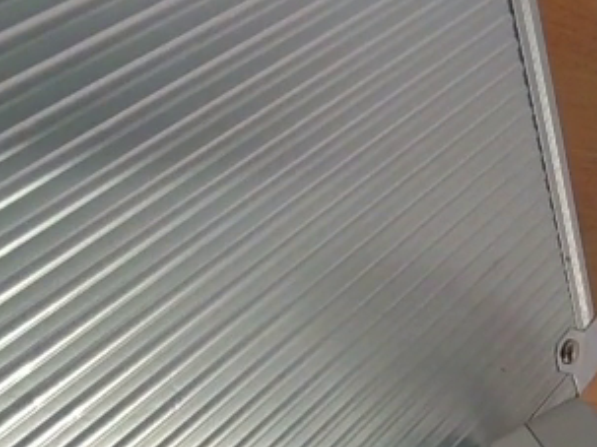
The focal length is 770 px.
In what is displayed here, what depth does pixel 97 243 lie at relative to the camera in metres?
0.100

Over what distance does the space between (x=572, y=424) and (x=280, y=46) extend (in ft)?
0.318

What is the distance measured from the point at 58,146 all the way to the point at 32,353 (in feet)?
0.085

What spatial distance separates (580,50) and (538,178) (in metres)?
0.143

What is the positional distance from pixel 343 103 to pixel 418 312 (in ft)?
0.139

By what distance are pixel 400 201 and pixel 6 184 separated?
0.224ft

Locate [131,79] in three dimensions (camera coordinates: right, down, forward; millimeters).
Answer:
(-21, -18, 102)

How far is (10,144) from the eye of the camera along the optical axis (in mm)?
93

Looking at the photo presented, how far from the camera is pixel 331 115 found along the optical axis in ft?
0.407

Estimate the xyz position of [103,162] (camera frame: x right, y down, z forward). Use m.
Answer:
(-0.025, -0.008, 0.100)

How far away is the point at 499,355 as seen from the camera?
0.162 metres

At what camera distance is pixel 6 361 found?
0.094 meters

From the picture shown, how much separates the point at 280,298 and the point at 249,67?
0.035m

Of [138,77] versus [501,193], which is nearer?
[138,77]

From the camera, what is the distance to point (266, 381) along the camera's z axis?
0.394ft

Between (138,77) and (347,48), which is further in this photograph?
(347,48)

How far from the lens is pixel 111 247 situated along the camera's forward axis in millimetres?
101

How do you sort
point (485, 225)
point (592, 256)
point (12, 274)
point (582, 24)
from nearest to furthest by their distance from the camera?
1. point (12, 274)
2. point (485, 225)
3. point (582, 24)
4. point (592, 256)

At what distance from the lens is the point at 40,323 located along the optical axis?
0.097 m

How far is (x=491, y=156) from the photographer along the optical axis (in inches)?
5.95

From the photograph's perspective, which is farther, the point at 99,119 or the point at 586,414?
the point at 586,414

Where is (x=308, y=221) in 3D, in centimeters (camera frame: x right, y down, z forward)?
(0.2, 0.0, 12.3)

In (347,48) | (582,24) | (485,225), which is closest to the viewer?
(347,48)
